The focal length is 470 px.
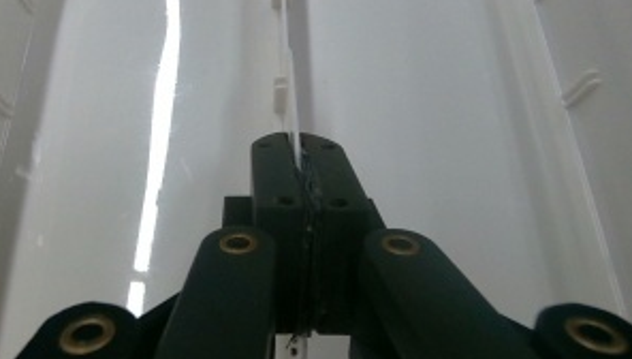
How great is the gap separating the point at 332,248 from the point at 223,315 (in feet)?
0.104

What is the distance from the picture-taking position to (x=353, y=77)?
21.0cm

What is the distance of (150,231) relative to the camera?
0.585 ft

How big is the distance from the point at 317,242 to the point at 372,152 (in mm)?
114

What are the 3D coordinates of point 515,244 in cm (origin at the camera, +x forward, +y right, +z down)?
(19.1, 7.7, 2.6)

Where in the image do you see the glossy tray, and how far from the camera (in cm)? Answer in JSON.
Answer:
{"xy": [163, 116], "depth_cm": 19.6}

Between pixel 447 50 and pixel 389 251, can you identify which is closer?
pixel 389 251

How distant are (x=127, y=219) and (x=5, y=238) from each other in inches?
1.91

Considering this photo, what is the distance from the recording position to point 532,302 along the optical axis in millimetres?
183

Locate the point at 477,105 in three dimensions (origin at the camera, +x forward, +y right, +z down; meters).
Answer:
(0.211, 0.069, -0.032)

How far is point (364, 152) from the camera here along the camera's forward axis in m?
0.198

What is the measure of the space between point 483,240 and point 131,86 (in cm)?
16.2

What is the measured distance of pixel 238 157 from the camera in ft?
0.630

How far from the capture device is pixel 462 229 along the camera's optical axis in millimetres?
191

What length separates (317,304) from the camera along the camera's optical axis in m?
0.090

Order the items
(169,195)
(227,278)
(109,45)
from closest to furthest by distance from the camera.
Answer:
(227,278)
(169,195)
(109,45)

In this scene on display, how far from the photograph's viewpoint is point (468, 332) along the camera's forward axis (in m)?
0.063

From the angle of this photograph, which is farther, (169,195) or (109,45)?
(109,45)
